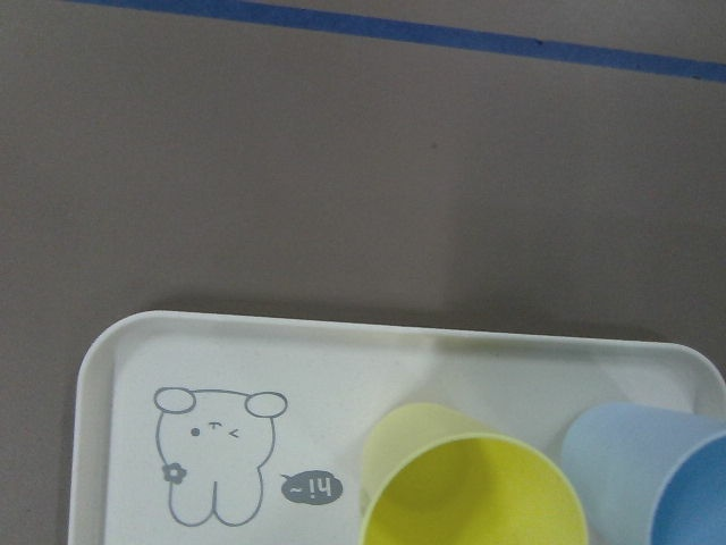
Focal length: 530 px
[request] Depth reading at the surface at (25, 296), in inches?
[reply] 9
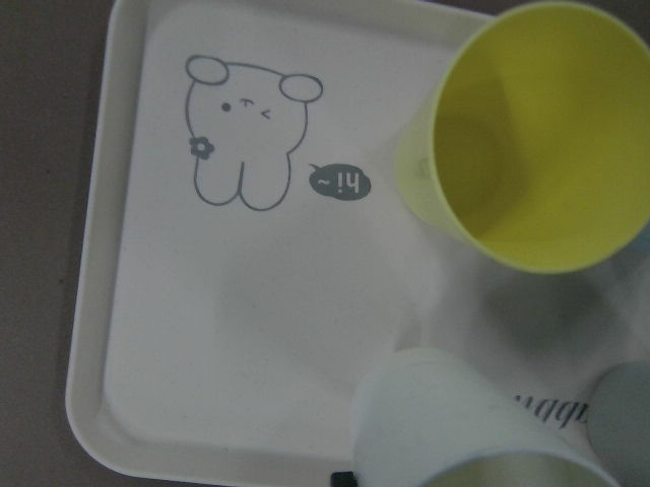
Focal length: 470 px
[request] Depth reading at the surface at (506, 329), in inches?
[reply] 9
